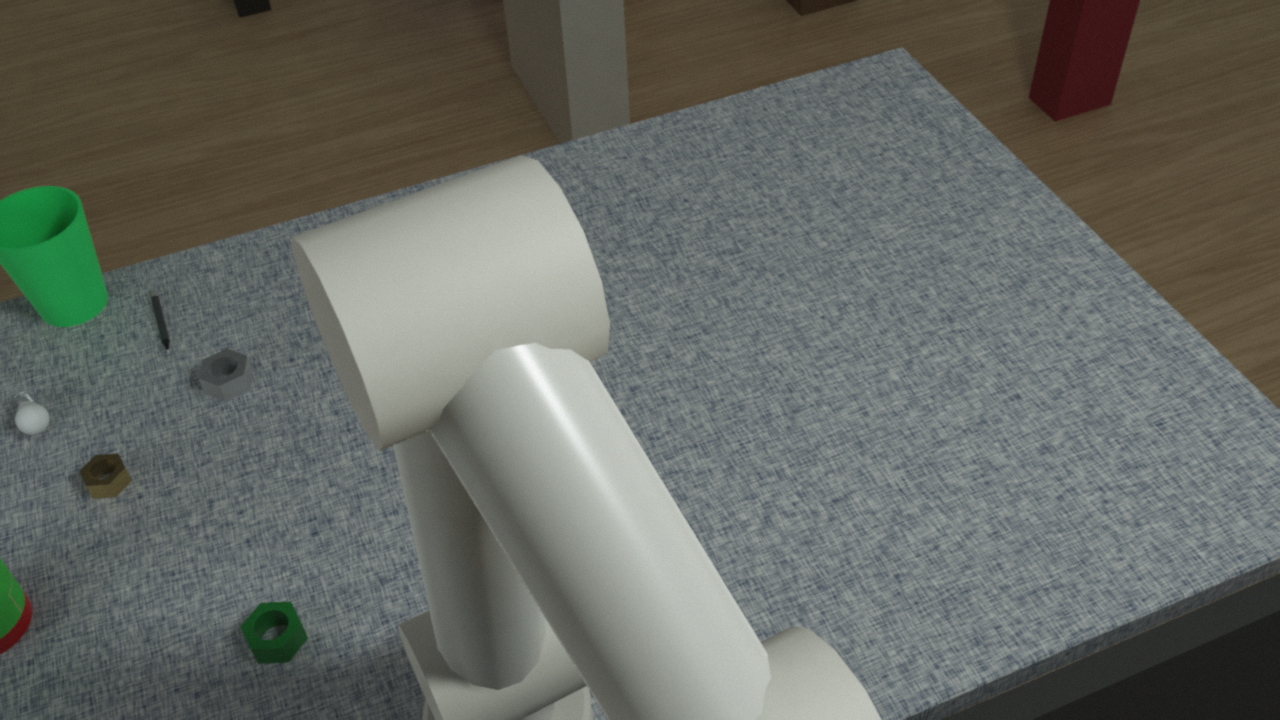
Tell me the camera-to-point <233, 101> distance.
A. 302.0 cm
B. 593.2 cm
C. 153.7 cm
A
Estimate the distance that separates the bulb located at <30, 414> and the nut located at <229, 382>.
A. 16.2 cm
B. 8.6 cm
A
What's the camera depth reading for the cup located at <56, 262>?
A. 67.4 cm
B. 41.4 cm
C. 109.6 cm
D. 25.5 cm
C
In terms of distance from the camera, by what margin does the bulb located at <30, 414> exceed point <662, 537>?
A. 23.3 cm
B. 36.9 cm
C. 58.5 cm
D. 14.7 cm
C
